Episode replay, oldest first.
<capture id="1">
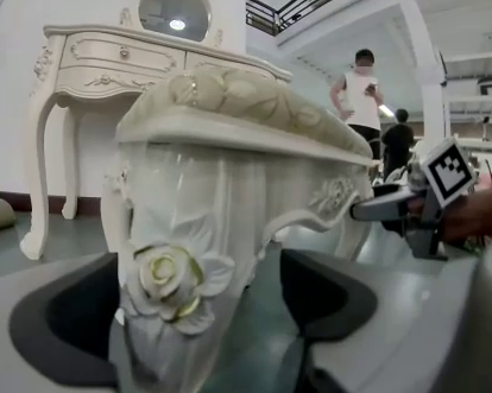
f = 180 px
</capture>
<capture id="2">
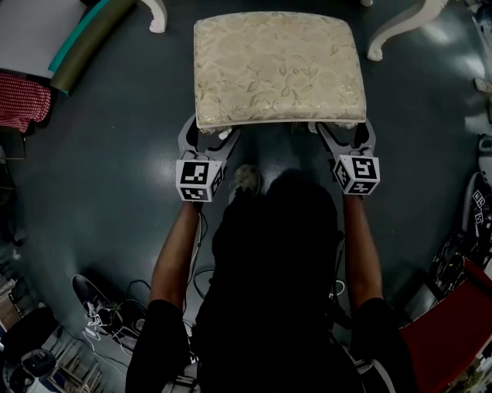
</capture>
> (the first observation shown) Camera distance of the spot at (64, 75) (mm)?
The spot at (64, 75) sits about 246 mm away.
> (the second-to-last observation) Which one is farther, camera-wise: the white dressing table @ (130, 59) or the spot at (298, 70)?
The spot at (298, 70) is the more distant one.
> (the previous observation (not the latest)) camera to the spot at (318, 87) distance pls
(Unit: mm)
Around 4072 mm.
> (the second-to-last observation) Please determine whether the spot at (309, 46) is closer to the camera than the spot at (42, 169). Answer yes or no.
No
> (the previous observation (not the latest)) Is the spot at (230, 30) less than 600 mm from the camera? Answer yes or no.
No
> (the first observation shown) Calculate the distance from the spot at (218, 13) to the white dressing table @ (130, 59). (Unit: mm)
The distance is about 859 mm.
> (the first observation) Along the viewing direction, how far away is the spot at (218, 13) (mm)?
About 754 mm from the camera.
